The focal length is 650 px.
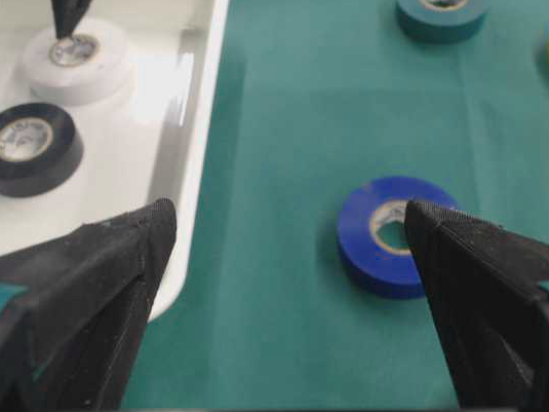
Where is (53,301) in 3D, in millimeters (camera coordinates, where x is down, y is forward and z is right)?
(14, 98, -33)

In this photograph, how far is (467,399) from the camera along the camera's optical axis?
0.13 metres

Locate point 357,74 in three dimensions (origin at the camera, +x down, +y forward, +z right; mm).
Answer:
(-98, 482, 62)

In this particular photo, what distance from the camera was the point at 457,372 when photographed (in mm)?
133

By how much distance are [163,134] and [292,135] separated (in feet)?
0.30

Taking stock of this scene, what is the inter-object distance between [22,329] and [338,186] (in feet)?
1.13

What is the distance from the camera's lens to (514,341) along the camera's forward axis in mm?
106

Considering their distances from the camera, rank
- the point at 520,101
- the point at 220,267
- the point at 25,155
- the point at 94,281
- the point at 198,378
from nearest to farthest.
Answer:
the point at 94,281 < the point at 198,378 < the point at 220,267 < the point at 25,155 < the point at 520,101

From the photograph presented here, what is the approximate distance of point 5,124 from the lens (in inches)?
17.30

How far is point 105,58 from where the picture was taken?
472mm

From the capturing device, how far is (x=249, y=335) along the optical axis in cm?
36.9

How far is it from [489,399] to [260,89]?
0.38m

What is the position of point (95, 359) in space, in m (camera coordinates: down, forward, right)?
(0.030, 0.131, -0.035)

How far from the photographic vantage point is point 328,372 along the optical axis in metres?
0.35

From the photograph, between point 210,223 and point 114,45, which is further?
point 114,45

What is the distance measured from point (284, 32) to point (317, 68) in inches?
1.89

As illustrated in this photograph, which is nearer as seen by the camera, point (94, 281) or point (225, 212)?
point (94, 281)

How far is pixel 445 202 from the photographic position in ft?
1.27

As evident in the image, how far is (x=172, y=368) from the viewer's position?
0.36m

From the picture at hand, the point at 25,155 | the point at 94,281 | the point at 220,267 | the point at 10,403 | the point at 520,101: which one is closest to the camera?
the point at 10,403

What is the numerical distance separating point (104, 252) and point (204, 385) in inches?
9.90

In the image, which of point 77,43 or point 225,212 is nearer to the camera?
point 225,212

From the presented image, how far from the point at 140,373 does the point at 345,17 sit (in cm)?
31.7
